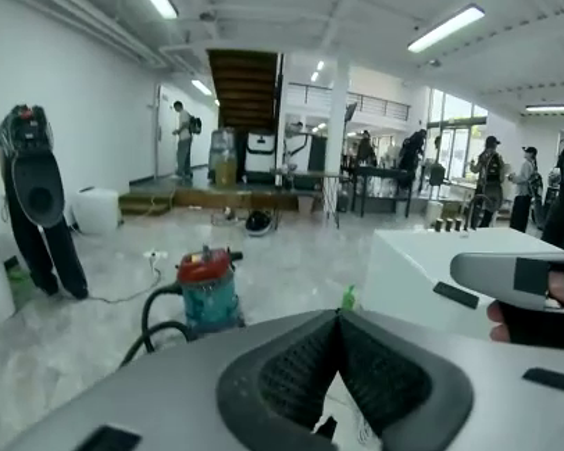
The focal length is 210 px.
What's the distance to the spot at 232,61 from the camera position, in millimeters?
around 3346 millimeters
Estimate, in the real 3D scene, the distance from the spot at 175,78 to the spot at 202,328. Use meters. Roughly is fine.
around 5.34 meters
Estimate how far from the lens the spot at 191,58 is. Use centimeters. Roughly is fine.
around 340 centimeters
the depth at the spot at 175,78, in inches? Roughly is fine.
around 165 inches
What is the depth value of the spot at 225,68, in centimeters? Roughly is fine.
around 354 centimeters
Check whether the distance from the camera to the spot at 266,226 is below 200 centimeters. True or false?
false
